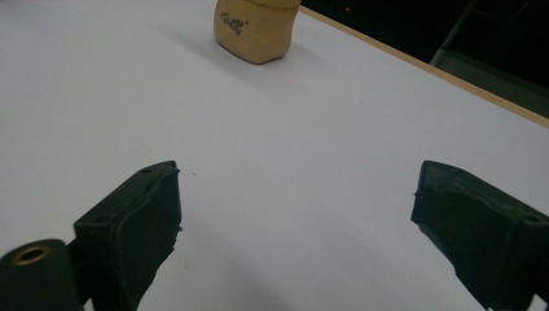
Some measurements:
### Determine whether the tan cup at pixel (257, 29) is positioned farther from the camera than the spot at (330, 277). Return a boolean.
true

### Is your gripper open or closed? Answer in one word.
Open

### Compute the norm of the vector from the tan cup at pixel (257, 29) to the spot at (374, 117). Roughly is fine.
139 millimetres

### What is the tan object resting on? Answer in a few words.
On a white tabletop

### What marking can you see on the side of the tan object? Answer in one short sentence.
It has dark, script-like lettering on its side.

